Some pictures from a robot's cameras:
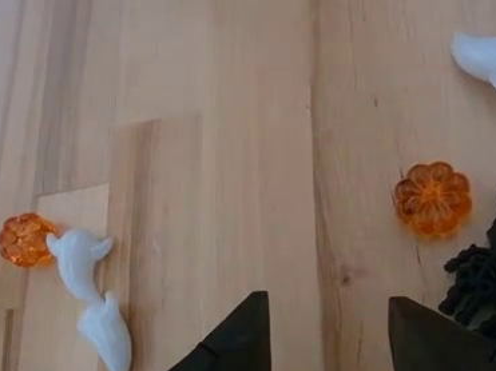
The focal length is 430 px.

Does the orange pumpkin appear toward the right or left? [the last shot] Right
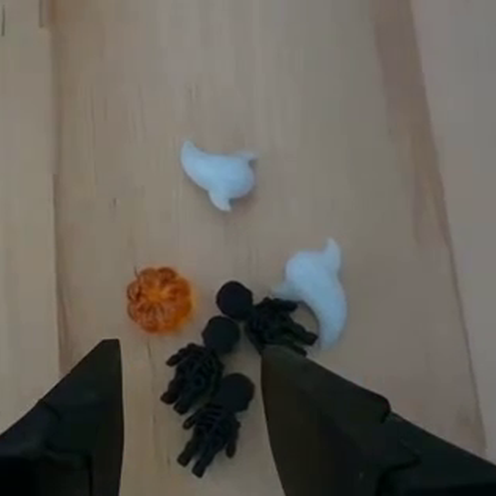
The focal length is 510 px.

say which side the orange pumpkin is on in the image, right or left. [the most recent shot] Left
